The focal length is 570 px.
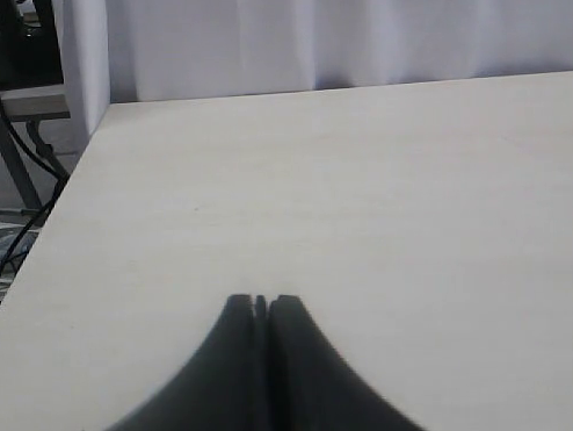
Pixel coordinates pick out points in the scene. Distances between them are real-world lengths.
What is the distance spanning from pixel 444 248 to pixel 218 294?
167 mm

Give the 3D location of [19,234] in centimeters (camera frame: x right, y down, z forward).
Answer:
(-55.7, 3.9, 118.5)

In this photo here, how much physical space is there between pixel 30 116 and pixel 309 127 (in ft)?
1.365

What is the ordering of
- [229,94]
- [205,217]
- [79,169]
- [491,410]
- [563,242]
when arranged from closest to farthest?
1. [491,410]
2. [563,242]
3. [205,217]
4. [79,169]
5. [229,94]

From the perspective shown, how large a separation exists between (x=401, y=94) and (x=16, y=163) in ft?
2.963

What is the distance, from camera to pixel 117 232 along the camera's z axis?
474 mm

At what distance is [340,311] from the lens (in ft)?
1.228

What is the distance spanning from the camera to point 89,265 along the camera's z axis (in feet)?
1.455

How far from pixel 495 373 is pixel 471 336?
2.9 cm

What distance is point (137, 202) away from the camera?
1.669ft

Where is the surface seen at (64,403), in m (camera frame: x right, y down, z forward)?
(-0.131, 0.111, 0.337)

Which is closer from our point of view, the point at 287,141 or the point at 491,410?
the point at 491,410

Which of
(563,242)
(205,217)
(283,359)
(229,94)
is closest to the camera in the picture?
(283,359)

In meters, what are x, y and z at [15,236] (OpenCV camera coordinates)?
(-0.574, 0.044, 1.205)

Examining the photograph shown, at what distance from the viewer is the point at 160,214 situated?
0.490 meters

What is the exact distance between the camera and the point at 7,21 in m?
0.787

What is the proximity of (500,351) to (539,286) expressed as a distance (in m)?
0.067

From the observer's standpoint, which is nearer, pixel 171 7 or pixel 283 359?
pixel 283 359

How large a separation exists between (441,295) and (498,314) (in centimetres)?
3.6

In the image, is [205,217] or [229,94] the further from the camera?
[229,94]

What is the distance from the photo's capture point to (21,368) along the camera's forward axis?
0.363m

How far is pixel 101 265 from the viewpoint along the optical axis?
440 millimetres

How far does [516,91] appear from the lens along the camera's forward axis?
2.037ft
